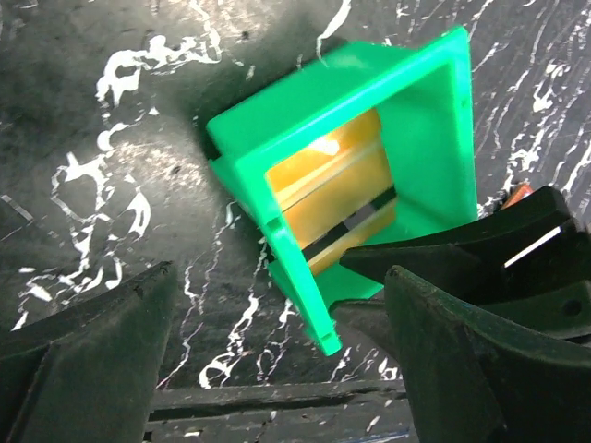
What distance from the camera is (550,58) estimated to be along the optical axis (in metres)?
0.333

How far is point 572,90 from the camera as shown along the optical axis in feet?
1.208

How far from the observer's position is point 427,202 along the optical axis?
0.274m

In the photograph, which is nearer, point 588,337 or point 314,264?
point 588,337

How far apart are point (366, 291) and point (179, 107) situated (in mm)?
168

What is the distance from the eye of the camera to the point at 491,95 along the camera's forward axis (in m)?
0.320

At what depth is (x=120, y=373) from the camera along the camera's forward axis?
3.92 inches

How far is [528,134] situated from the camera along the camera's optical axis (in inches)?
14.41

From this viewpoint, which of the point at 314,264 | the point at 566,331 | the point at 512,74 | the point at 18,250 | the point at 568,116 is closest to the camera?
the point at 566,331

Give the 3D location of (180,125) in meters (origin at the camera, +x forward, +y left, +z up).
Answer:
(0.214, 0.062, 0.052)

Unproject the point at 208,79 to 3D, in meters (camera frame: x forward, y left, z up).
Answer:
(0.210, 0.046, 0.075)

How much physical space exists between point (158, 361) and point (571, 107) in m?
0.421

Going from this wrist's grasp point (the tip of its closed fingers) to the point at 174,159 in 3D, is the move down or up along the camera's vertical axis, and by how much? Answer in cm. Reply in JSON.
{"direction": "up", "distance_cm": 5.4}

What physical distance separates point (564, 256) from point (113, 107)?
233 millimetres

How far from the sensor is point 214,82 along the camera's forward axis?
213mm

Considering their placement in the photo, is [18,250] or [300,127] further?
[18,250]

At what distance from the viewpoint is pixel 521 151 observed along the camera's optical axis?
37.2cm

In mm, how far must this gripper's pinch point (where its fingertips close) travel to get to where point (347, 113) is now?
72

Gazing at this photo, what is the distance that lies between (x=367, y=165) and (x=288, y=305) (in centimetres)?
12.7

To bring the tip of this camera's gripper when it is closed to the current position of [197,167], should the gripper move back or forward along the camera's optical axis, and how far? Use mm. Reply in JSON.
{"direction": "forward", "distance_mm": 80}

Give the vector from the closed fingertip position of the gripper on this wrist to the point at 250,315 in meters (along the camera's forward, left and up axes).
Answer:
(0.153, 0.028, -0.052)

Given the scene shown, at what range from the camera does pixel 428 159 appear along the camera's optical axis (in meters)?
0.240

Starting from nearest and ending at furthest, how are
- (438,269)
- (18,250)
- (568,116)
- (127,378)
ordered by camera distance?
(127,378), (18,250), (438,269), (568,116)

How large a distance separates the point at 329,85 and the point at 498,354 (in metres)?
0.146

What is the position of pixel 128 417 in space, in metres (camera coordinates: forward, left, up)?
(0.105, 0.045, -0.053)

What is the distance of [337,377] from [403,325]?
29.6 centimetres

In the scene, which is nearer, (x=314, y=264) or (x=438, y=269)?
(x=438, y=269)
